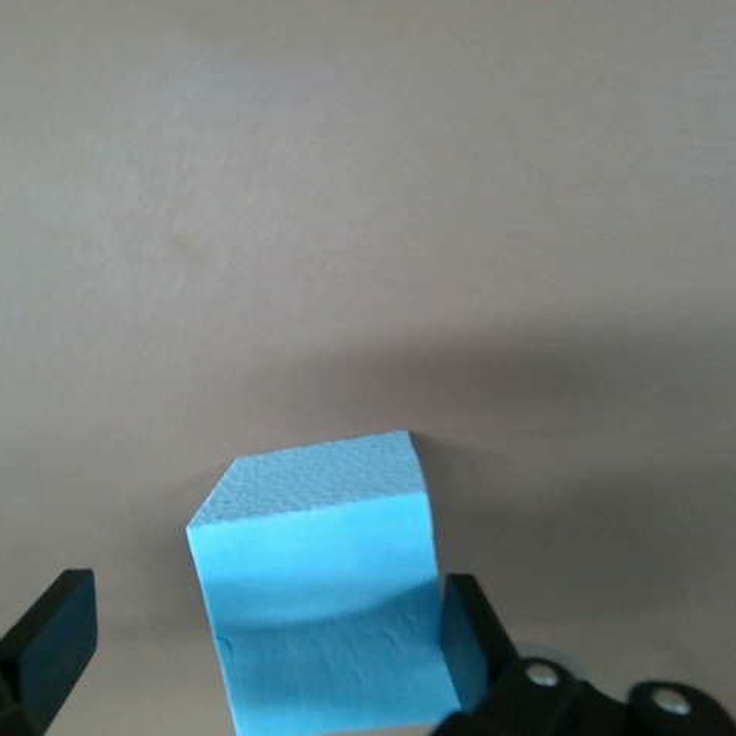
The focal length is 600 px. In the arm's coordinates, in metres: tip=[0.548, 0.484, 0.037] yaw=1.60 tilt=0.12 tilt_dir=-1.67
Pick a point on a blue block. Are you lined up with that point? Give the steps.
Blue block: pixel (328, 598)
Going straight down, the gripper lands at: (274, 586)
Offset right in the picture ≈ 0.016 m
Offset up in the picture ≈ 0.008 m (measured in the arm's xy plane; from this camera angle, the point appears below the landing spot)
Picture right, in the arm's axes = (cos(yaw), sin(yaw)) = (cos(1.60), sin(1.60)) = (-0.029, 1.000)
Picture up, in the arm's axes = (-sin(yaw), cos(yaw)) = (-1.000, -0.029)
Move = offset right × picture right + offset up × picture up = 0.016 × (-0.029, 1.000) + 0.008 × (-1.000, -0.029) = (-0.008, 0.016) m
New position = tip + move = (0.548, 0.484) + (-0.008, 0.016) = (0.540, 0.500) m
Length of the move = √((-0.008)² + 0.016²) = 0.018 m
Lined up (within 0.02 m)? 0.018 < 0.02, so yes
